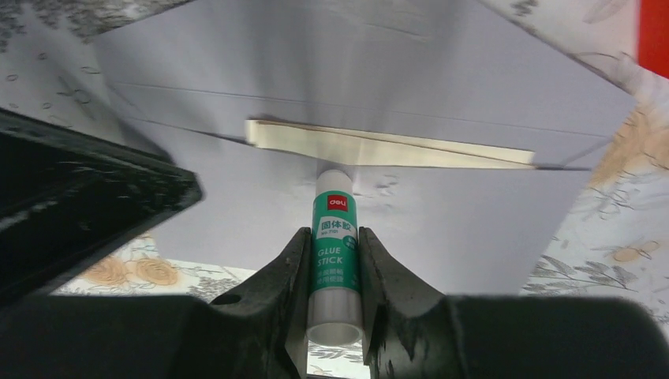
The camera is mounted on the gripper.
Prompt: Find the real distance, not the image one, between the spot at (510, 103) and the cream letter at pixel (394, 148). (in inches) Leave out the unit.
Response: 2.0

Prompt: What's the range from the camera to the spot at (401, 18), in inches? Leave out the unit.
Response: 4.9

Prompt: Can you tell if the cream letter at pixel (394, 148) is more than 3 inches away from the camera? Return a boolean.
Response: true

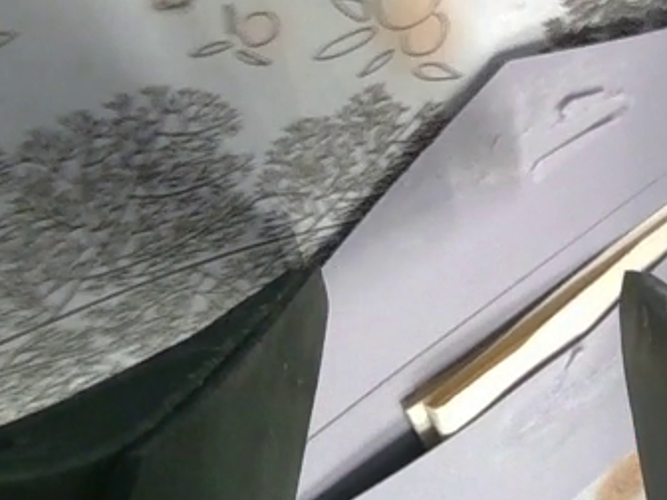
Prompt: Find the real distance, not the image one, between the spot at (334, 487) and the spot at (564, 481). (in inches) Leave out the unit.
Response: 3.8

Prompt: What's the range from the camera to the spot at (308, 348), in inches? Leave out the unit.
Response: 5.5

Prompt: Can you tell if the spot at (274, 46) is more than 3.3 inches away from the camera? Return a boolean.
Response: true

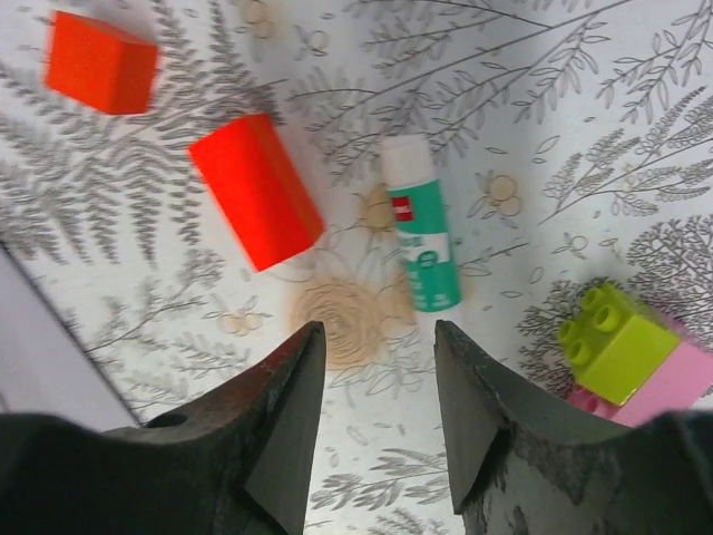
Prompt: Find the real distance, not the image one, between the spot at (130, 368) and the spot at (474, 501). (in inches) Leave out the unit.
Response: 7.7

Prompt: What's the range from the camera to the spot at (165, 75), in inches? Leave out the unit.
Response: 7.3

Prompt: Can you tell if the glue stick at pixel (422, 239) is more than 4.7 inches away from the camera? Return a boolean.
Response: true

